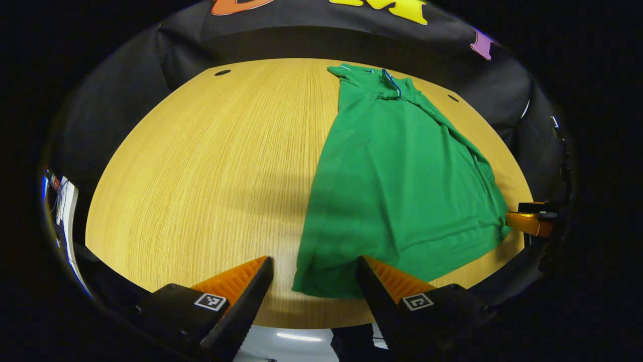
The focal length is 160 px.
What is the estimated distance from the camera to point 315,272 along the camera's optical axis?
11.8cm

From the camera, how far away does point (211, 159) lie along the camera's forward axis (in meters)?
0.17

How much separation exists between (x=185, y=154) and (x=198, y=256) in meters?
0.16

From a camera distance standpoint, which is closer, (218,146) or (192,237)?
(192,237)

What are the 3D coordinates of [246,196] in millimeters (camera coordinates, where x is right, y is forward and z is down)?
(-73, 149, 15)

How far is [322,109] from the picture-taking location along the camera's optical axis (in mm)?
225

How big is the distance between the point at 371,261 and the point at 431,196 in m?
0.11

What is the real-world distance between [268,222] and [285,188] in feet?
0.14

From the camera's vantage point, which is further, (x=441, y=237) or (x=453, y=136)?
(x=453, y=136)

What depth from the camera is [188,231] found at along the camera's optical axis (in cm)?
12.3

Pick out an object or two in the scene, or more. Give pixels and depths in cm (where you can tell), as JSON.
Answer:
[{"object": "green shirt", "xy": [397, 186]}, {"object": "round wooden table", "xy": [211, 166], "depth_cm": 16.2}]

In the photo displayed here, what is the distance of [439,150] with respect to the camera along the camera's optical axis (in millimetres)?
193

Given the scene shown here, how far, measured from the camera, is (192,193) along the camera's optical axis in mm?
143

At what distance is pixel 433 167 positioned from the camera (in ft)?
0.58

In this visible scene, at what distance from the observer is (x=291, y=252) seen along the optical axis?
12.8 centimetres

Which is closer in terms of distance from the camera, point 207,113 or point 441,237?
point 441,237

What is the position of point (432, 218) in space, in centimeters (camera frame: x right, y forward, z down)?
(12.3, 14.2, 4.4)

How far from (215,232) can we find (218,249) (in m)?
0.02
